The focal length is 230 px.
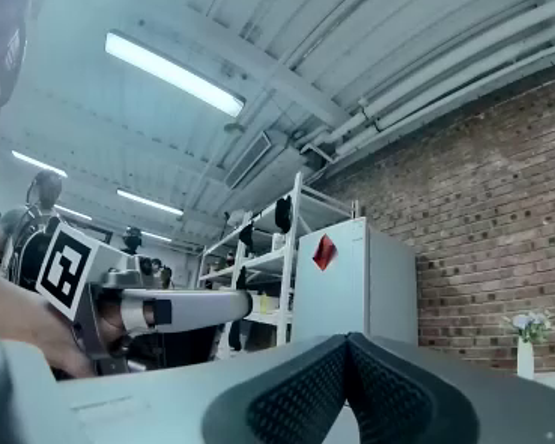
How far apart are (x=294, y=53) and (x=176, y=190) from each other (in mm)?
3351

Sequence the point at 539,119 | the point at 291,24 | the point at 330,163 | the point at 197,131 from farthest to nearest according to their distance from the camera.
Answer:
the point at 197,131 > the point at 330,163 > the point at 291,24 > the point at 539,119

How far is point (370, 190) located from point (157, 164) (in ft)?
10.602

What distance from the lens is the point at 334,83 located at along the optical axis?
1766 mm

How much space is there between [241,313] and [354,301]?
2.773ft

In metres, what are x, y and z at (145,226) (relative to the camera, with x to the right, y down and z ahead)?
(-3.188, 0.098, 5.452)

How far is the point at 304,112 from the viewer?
2141 mm

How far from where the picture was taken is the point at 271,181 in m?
2.869

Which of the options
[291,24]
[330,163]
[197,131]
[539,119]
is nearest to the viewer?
[539,119]

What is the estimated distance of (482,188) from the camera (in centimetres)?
96.2

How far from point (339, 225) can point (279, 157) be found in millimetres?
1475

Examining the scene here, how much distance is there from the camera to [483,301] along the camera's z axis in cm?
81.1

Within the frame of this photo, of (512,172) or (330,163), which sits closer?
(512,172)

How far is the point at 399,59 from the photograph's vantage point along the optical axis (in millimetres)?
1372

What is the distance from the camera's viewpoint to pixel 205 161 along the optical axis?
325.6cm

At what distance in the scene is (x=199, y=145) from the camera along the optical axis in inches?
115.84

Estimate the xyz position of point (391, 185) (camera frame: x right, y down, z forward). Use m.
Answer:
(0.895, -0.300, 1.632)

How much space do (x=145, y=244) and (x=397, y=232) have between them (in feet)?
19.190

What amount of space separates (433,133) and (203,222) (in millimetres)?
4539

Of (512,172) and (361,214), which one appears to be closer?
(512,172)

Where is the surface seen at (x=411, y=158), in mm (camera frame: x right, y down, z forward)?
(1018, -515, 1521)

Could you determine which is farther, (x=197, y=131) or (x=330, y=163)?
(x=197, y=131)

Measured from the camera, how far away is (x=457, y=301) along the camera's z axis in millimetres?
941
